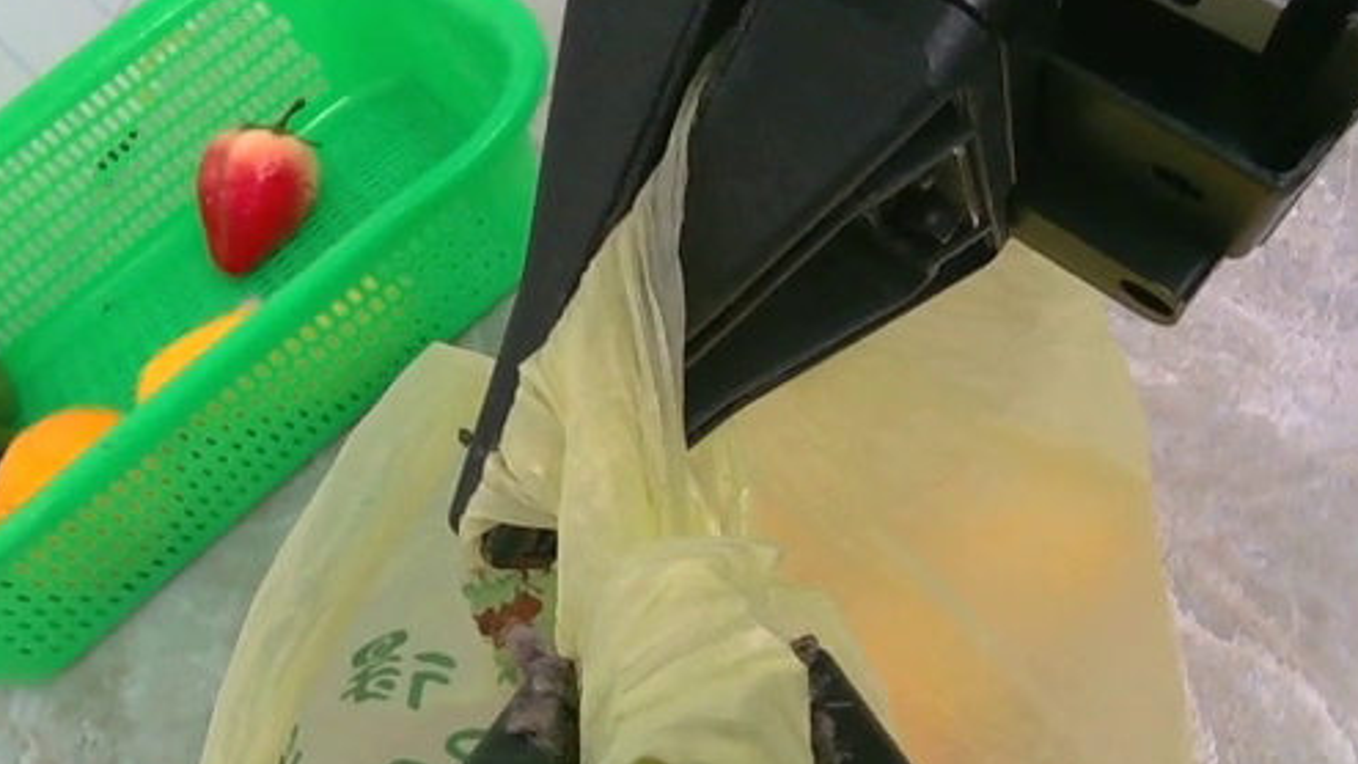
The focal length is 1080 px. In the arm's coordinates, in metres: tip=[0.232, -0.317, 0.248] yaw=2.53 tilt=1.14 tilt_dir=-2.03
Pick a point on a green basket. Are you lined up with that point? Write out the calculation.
Green basket: pixel (446, 26)
Spot straight below the gripper: (679, 714)
Gap right in the image ≈ -0.159 m
Gap up in the image ≈ 0.367 m
Image right, in the arm's axes = (cos(yaw), sin(yaw)) = (cos(2.53), sin(2.53)) = (-0.819, 0.574)
Image up, in the arm's axes = (-sin(yaw), cos(yaw)) = (-0.574, -0.819)
Move = gap right * image right + gap up * image up = -0.159 * (-0.819, 0.574) + 0.367 * (-0.574, -0.819) = (-0.080, -0.392) m
Target = tip + move = (0.232, -0.317) + (-0.080, -0.392) = (0.152, -0.709) m
Distance to move = sqrt((-0.080)^2 + (-0.392)^2) = 0.400 m
Lined up (within 0.02 m)? 0.400 >= 0.02, so no
